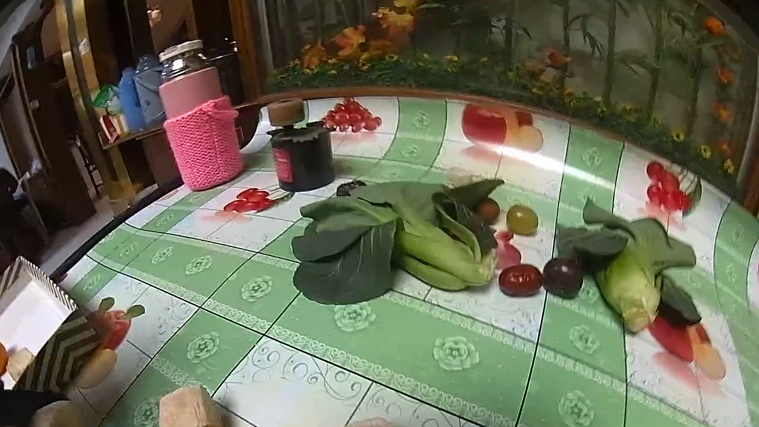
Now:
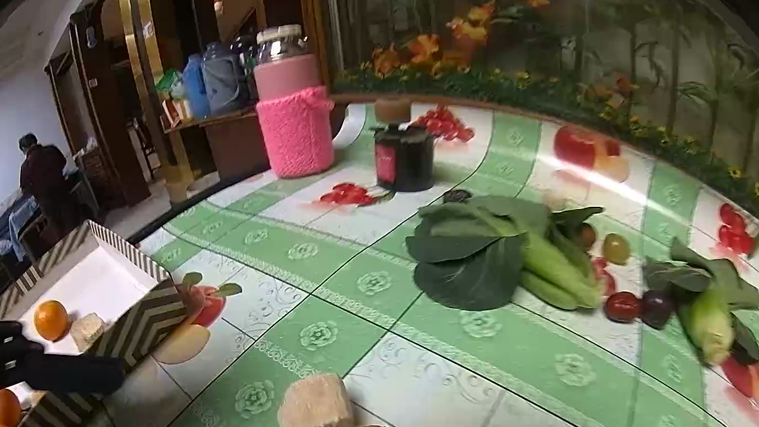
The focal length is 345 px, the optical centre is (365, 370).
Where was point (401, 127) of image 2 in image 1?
[297, 126]
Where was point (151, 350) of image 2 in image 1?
[72, 377]
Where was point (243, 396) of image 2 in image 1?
[140, 412]
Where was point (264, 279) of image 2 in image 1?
[164, 298]
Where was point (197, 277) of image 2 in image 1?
[111, 302]
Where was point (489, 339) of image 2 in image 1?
[363, 331]
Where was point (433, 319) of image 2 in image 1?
[308, 318]
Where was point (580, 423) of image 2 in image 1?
[458, 410]
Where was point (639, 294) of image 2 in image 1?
[542, 264]
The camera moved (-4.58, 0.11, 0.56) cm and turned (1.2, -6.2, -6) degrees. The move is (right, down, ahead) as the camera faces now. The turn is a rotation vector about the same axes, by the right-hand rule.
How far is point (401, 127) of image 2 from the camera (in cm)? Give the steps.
Same point in image 1: (297, 126)
Lens distortion: too large to triangulate
Estimated depth ~ 26.5 cm
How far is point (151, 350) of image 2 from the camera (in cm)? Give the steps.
Same point in image 1: (72, 377)
Lens distortion: too large to triangulate
Estimated depth ~ 19.1 cm
